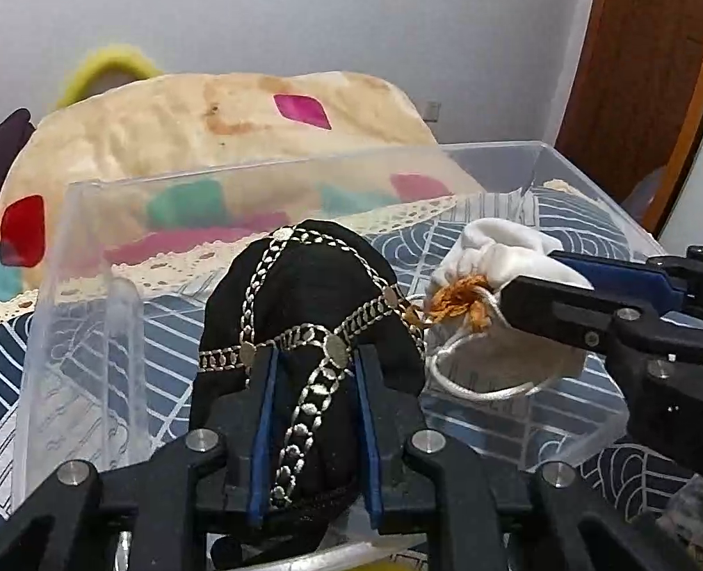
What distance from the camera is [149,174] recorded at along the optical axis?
48.8cm

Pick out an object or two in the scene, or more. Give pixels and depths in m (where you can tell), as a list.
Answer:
- clear plastic bin [91, 247]
- white pouch [494, 247]: 0.153 m

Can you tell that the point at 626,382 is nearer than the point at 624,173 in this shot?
Yes

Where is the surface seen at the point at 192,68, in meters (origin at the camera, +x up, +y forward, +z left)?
(0.722, 1.225, 0.526)

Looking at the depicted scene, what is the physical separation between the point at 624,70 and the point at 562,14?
0.439m

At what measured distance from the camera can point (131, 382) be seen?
17.3 cm

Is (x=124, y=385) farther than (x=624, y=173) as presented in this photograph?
No

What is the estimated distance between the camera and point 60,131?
501 millimetres

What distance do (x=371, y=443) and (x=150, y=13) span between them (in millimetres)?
1435

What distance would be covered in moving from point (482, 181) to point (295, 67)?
137.9 cm

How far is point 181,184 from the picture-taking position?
7.02 inches

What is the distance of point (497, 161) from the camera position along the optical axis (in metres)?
0.229

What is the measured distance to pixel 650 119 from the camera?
158.1 cm

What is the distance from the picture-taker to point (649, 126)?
160.1 cm

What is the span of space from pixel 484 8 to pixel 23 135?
1.796 meters

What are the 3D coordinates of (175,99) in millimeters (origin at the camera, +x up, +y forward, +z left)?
(286, 575, 270)

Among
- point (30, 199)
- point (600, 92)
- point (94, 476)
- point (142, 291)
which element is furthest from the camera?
point (600, 92)

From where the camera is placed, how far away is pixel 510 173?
23.8 cm
